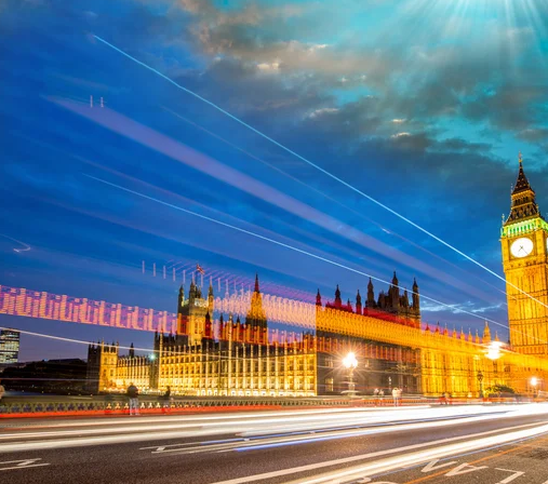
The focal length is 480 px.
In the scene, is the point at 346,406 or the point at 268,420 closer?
the point at 268,420

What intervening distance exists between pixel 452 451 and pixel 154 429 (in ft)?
35.2

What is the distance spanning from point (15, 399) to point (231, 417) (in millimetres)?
27644

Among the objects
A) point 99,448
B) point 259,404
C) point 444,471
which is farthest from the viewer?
point 259,404

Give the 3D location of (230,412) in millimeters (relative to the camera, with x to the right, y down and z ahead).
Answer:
(-2750, 10851, 29908)

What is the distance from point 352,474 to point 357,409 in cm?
2544

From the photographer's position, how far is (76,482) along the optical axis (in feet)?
27.8

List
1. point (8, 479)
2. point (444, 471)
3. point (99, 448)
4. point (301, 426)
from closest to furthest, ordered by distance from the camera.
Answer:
point (8, 479), point (444, 471), point (99, 448), point (301, 426)

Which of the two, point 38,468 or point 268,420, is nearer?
point 38,468

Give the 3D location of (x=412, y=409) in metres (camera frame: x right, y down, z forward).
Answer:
(10.40, 12.75, 36.00)

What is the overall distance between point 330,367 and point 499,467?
70.1 m

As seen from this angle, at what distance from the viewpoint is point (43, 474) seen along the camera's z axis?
9045 millimetres

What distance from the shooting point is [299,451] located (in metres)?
12.8

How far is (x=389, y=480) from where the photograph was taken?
910 centimetres

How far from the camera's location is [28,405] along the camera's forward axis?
26939mm

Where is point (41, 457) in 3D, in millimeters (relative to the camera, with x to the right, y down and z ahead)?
(-5522, 5147, 11055)

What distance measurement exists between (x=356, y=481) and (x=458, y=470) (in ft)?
9.52

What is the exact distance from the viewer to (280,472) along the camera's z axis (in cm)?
958

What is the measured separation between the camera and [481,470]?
34.5ft

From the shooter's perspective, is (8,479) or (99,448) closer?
(8,479)

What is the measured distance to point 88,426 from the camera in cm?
1840

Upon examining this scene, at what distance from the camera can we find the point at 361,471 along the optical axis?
9.82 metres

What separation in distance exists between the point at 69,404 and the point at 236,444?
19627mm
